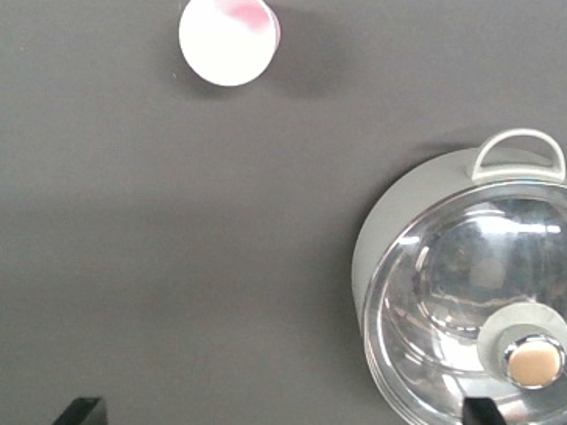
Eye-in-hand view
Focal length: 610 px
Please work out how wide the tan knob at (x=533, y=363) is. Use m. -> About 0.039 metres.
Camera-to-tan knob at (x=533, y=363) range (m)? -> About 0.423 metres.
